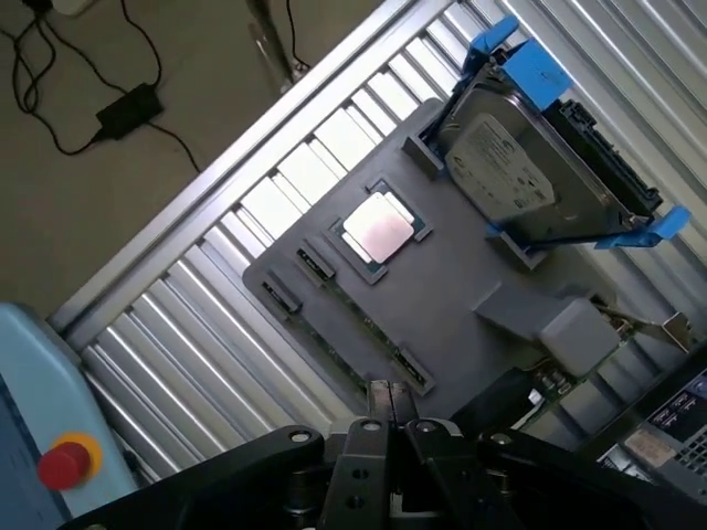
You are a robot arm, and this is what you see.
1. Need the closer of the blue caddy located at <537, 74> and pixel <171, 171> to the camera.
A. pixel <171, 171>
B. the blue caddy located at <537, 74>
B. the blue caddy located at <537, 74>
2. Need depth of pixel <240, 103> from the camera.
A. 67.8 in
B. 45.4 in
B. 45.4 in
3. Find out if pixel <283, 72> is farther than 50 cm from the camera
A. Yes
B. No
A. Yes
